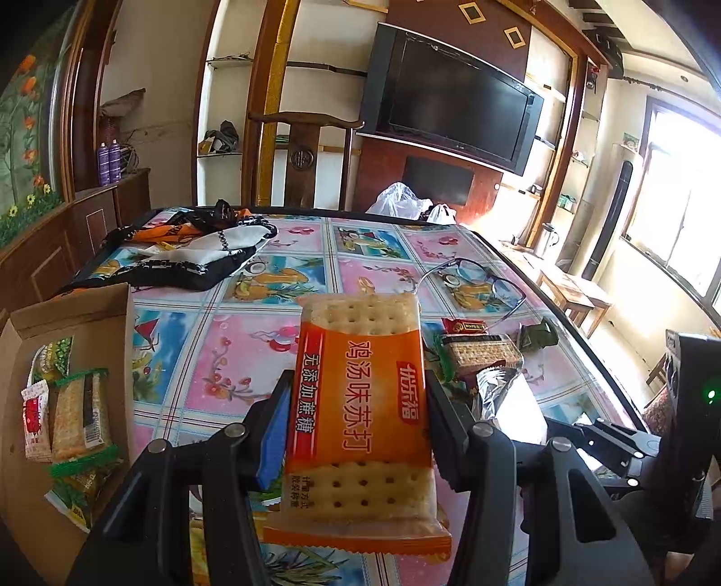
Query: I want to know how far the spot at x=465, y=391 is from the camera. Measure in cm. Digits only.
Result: 24.7
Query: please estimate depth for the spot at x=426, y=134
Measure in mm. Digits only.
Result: 1326
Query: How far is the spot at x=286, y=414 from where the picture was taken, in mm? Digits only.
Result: 91
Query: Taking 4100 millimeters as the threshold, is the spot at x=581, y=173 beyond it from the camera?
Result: nope
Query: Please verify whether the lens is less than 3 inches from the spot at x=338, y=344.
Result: nope
